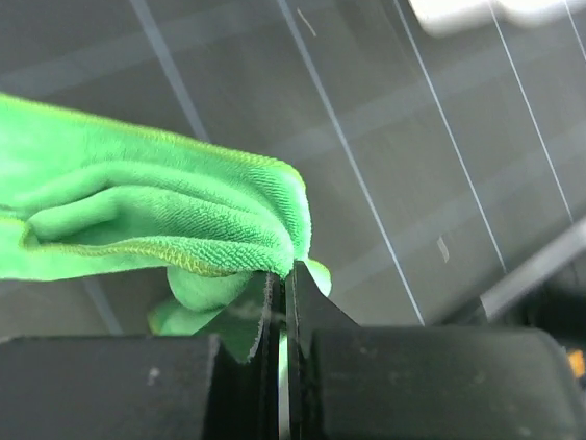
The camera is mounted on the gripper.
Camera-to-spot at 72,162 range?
around 21.3 centimeters

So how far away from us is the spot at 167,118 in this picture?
around 28.6 centimeters

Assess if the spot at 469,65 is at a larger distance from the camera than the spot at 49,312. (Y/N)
Y

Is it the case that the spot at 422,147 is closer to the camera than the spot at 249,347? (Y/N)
N

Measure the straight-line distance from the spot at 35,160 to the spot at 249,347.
around 19.3 centimeters

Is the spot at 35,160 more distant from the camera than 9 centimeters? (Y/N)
Y

